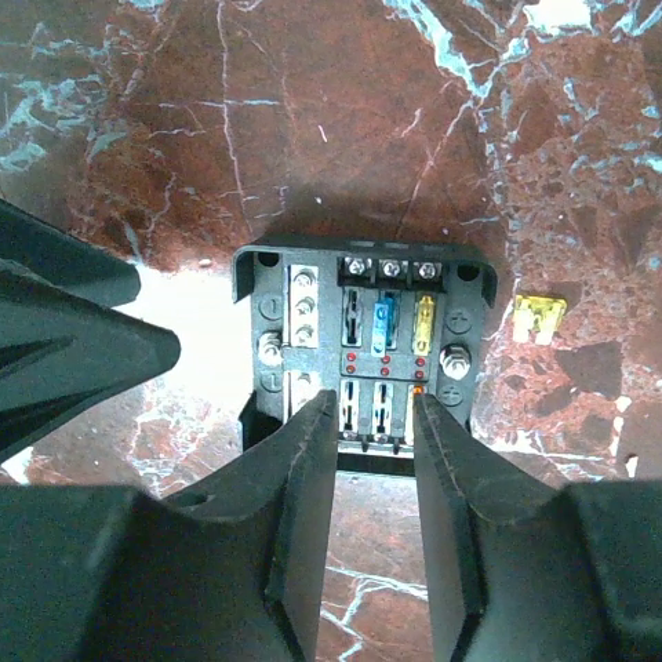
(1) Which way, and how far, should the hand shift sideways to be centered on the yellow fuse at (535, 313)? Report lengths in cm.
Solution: 6.6 centimetres right
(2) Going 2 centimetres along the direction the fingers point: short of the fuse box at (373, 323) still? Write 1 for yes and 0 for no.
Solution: 1
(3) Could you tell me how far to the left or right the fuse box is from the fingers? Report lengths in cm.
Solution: 0.4 centimetres right
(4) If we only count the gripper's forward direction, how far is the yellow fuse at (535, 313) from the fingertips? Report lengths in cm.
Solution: ~5.8 centimetres
